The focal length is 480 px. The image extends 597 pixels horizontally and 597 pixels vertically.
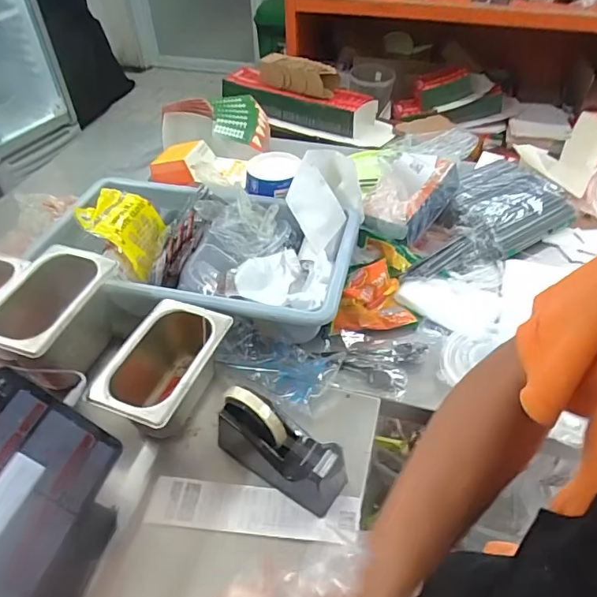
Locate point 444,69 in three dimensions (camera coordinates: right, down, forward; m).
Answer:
(0.666, -1.047, 2.204)

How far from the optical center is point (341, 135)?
6.056 ft

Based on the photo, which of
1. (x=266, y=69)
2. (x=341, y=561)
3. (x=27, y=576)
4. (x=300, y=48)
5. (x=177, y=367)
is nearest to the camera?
(x=341, y=561)

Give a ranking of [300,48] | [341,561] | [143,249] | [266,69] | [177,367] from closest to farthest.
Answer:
[341,561] → [177,367] → [143,249] → [266,69] → [300,48]

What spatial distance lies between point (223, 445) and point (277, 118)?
1542 millimetres

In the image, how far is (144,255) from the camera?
774 millimetres

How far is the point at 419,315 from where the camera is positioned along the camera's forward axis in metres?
0.753

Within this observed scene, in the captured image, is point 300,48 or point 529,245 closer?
point 529,245

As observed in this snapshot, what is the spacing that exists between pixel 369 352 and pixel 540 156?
74.2cm

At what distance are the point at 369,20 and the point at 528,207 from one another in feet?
5.550

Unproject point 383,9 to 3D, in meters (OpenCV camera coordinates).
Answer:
(0.358, -1.212, 2.029)

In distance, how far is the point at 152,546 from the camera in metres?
0.562

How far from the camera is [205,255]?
76.6cm

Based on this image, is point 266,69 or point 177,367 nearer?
point 177,367

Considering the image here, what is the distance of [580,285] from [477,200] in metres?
0.583

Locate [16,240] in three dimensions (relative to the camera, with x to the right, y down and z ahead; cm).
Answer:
(-47.5, -9.7, 81.3)

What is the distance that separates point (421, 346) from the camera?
2.321 ft

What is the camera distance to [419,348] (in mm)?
706

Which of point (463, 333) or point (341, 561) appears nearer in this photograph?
point (341, 561)

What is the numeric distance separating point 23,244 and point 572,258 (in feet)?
3.074

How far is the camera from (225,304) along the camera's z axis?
2.192 feet

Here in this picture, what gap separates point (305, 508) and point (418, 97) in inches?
81.07

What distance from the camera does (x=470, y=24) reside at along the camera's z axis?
1.993 meters
